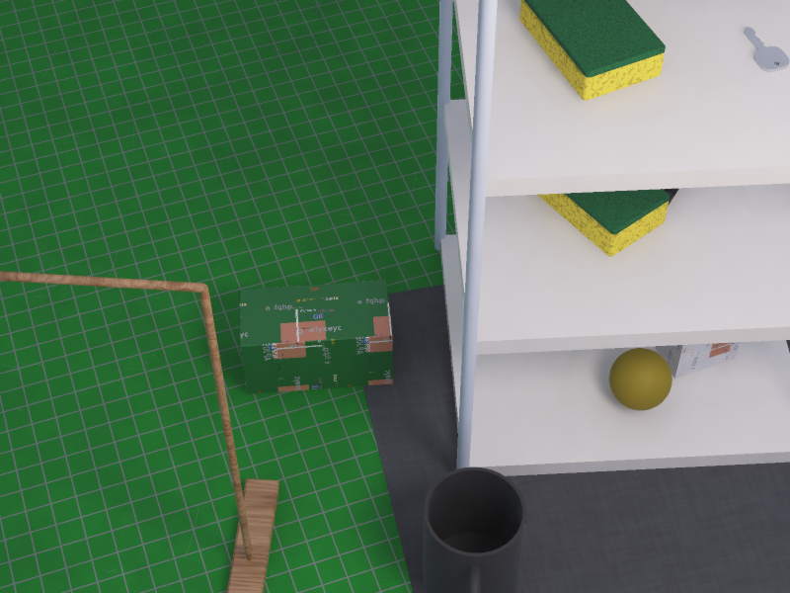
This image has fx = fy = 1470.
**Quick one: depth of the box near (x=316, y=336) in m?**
1.3

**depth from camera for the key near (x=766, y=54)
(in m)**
1.1

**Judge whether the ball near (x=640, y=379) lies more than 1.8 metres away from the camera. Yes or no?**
No

